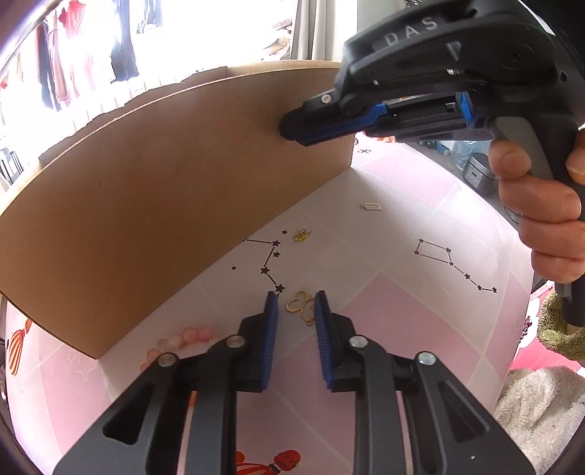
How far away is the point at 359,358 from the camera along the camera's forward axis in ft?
0.230

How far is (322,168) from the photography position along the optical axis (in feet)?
0.593

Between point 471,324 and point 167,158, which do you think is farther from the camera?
point 471,324

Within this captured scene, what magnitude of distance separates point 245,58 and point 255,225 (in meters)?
1.689

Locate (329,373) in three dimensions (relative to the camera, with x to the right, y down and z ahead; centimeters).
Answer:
(1.3, 4.3, 6.8)

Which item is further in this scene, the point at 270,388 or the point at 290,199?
the point at 290,199

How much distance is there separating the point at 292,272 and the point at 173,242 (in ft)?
0.240

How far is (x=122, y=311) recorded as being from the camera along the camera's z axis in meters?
0.094

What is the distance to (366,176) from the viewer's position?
213 millimetres

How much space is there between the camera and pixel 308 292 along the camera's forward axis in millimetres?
131

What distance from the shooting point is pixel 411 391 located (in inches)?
2.27

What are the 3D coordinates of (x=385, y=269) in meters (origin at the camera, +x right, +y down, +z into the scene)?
(0.062, 0.014, 0.141)

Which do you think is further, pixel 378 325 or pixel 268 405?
pixel 378 325

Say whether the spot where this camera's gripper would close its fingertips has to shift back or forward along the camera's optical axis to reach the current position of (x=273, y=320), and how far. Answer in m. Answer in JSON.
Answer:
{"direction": "back", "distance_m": 0.027}

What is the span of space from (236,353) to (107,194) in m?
0.080

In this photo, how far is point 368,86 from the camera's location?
0.070m

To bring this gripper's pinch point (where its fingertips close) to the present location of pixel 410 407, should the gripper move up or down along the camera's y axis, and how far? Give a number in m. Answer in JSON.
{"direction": "down", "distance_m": 0.018}

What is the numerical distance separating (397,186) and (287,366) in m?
0.192

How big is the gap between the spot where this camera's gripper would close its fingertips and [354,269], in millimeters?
46

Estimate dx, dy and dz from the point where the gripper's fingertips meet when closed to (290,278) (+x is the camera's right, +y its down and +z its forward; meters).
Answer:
(-0.001, -0.016, 0.007)

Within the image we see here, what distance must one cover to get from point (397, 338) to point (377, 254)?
6.1 centimetres

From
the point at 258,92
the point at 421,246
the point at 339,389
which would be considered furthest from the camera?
the point at 421,246

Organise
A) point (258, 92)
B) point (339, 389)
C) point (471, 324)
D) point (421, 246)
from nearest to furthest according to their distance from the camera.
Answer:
point (339, 389), point (258, 92), point (471, 324), point (421, 246)

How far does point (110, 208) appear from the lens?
0.228 feet

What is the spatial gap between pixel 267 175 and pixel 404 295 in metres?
0.113

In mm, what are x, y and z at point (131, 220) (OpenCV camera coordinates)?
(-67, -11, 76)

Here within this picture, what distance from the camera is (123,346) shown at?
0.099m
